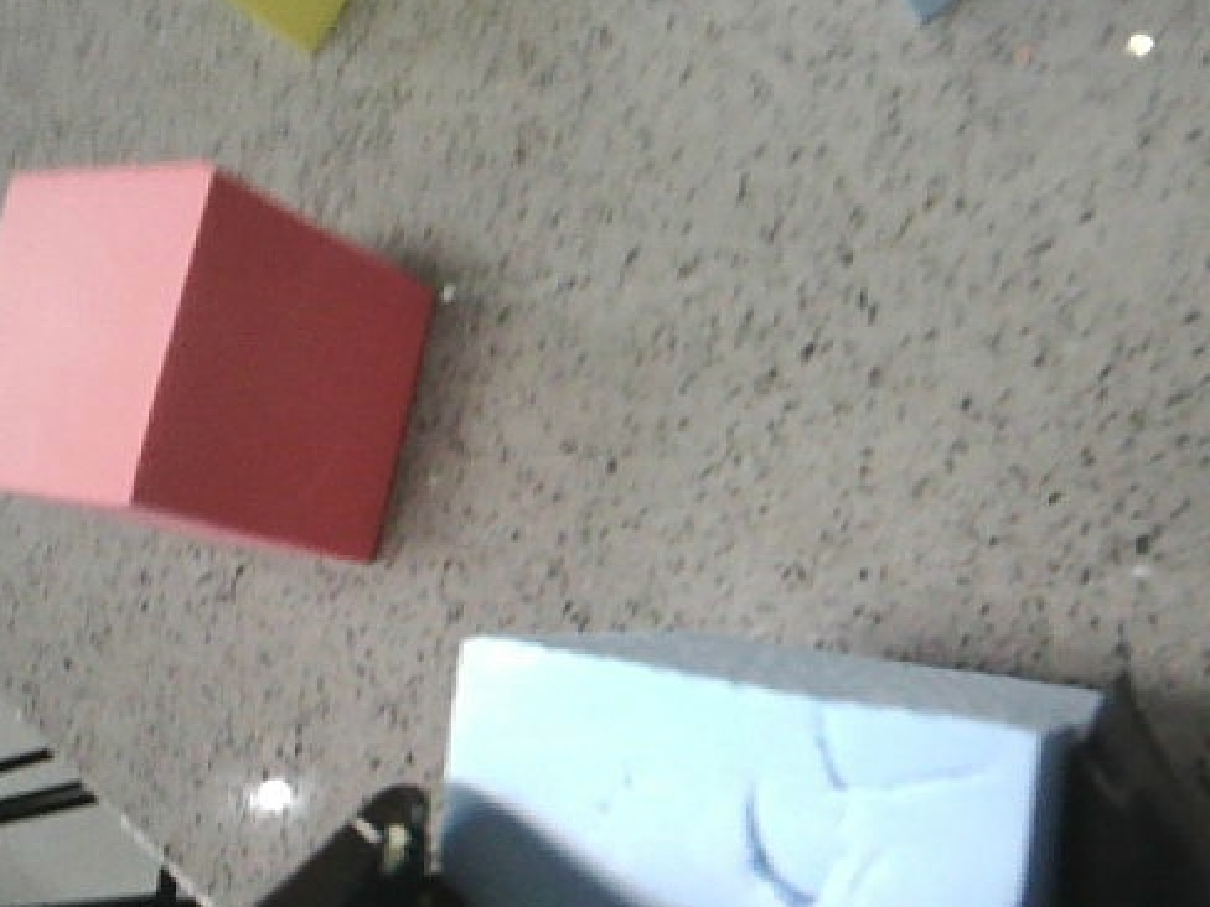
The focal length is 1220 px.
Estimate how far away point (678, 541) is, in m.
0.226
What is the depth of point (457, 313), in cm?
26.3
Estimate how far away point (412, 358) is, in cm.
26.2
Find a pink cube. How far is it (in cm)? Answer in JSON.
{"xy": [192, 360], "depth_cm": 21.5}
